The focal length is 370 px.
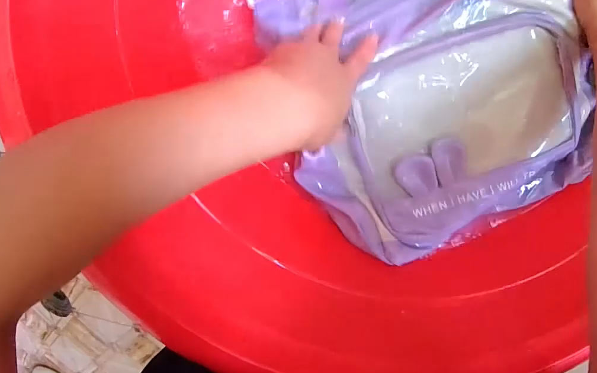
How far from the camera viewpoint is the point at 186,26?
32.1 cm

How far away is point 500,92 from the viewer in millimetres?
341

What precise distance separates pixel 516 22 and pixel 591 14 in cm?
8.8

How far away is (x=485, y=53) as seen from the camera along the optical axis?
0.317 metres

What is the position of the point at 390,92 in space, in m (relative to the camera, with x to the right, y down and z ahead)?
(0.089, -0.093, 0.341)

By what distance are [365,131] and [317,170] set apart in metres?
0.065

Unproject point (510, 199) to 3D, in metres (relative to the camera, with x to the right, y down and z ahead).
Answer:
(0.243, 0.016, 0.368)

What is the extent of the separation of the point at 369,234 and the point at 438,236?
8.2 cm

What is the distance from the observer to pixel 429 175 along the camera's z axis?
38.1cm

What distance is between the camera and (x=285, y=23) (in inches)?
12.79

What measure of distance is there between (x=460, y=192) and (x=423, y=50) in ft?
0.527

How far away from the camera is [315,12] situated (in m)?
0.328

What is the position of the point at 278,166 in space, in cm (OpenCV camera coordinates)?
(-2.1, -2.2, 39.0)

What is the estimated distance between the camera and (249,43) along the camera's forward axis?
33.5 centimetres

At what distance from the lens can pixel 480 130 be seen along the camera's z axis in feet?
1.227

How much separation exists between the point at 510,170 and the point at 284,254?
0.259m

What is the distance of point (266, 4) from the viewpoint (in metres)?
0.317
